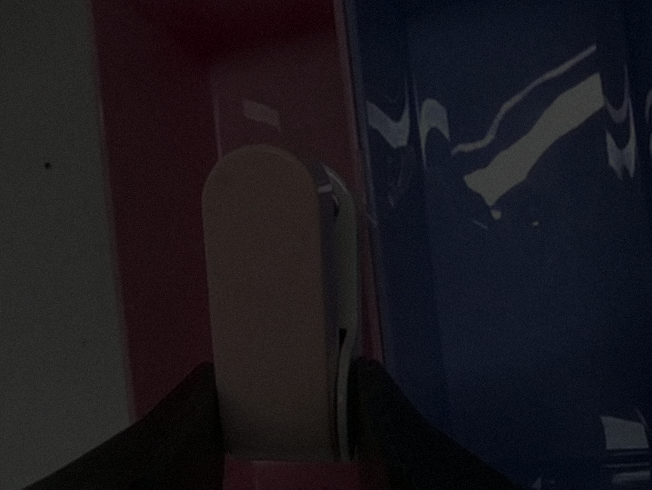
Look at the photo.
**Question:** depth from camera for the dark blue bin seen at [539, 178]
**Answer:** about 22.0 cm

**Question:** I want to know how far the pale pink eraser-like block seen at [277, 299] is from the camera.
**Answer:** about 12.3 cm

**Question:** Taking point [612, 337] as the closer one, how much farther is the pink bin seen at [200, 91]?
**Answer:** about 3.6 cm

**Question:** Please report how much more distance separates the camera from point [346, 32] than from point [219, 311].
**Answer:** about 4.7 cm

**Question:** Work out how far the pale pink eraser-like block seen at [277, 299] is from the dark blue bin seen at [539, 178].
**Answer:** about 12.7 cm

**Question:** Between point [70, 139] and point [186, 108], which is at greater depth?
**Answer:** point [70, 139]

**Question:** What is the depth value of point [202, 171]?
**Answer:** about 24.1 cm

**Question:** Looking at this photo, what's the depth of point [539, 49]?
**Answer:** about 22.1 cm

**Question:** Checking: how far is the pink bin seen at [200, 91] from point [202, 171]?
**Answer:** about 3.0 cm

